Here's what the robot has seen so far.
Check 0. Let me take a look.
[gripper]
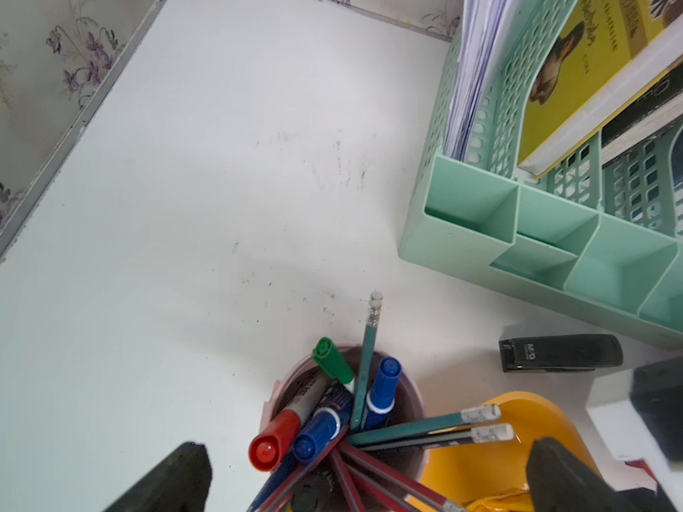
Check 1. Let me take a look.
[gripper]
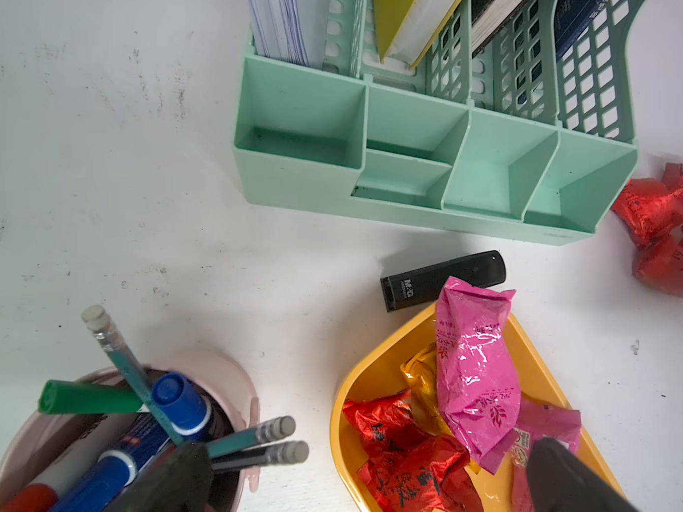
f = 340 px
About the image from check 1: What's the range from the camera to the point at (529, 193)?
29.1cm
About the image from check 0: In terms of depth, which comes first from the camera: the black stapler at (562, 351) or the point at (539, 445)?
The point at (539, 445)
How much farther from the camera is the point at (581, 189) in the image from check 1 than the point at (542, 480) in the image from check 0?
24.4cm
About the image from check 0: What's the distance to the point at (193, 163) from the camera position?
38.9cm
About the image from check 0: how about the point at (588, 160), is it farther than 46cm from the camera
No
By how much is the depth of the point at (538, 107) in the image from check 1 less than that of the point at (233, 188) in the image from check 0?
7.7cm
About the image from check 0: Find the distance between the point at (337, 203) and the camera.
38.4cm
